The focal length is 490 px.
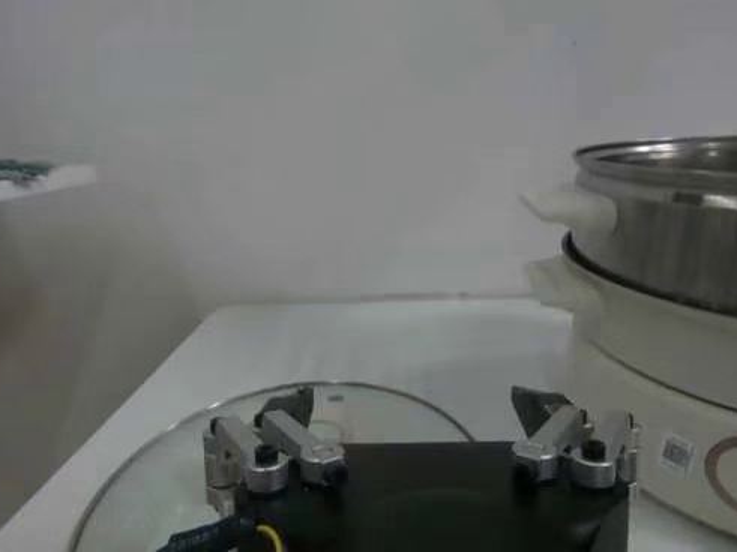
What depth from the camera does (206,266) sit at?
704mm

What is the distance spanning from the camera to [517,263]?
2.191 feet

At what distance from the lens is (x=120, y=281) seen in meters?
0.722

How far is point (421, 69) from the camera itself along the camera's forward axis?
0.599 meters

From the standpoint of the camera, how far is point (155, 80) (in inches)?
24.70

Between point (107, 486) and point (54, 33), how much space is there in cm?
55.3

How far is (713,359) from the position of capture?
258mm

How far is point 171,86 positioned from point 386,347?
421 millimetres

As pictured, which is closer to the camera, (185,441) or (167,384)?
(185,441)

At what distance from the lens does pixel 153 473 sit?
37.7cm

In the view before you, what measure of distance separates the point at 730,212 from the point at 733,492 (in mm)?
158

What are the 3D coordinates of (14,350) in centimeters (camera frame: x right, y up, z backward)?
(-54.4, -11.4, -77.3)

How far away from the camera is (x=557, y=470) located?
15.5 cm

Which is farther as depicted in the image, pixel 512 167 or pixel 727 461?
pixel 512 167

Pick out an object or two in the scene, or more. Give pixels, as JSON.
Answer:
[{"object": "glass", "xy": [371, 413]}]

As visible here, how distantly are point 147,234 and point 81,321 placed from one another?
182 millimetres

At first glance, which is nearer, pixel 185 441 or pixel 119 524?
pixel 119 524

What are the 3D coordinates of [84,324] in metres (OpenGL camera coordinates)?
(-0.423, -0.073, -0.749)
